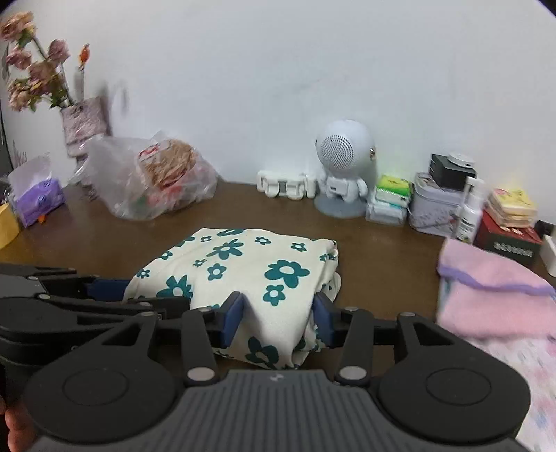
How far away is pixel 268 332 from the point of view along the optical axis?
4.94 inches

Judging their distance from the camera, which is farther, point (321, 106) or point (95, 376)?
point (321, 106)

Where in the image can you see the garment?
[243, 267]

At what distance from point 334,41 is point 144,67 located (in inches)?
16.59

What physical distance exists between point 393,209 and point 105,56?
75.5 centimetres

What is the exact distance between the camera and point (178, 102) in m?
0.473

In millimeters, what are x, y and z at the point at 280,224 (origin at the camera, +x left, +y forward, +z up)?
(-5, 342, 12)

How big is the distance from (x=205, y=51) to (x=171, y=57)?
8.9 centimetres

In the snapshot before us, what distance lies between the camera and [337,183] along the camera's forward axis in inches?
13.78

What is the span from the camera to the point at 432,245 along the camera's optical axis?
27.1 cm

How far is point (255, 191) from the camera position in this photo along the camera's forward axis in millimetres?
432

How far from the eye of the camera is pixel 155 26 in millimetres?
377

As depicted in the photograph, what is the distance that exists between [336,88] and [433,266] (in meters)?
0.290

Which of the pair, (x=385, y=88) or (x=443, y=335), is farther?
(x=385, y=88)

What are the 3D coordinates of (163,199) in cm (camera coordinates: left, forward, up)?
(18.7, 40.1, 5.7)

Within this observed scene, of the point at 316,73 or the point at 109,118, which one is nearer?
the point at 316,73

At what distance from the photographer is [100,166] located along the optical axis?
38.4 centimetres

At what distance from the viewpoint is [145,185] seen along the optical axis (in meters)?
0.388
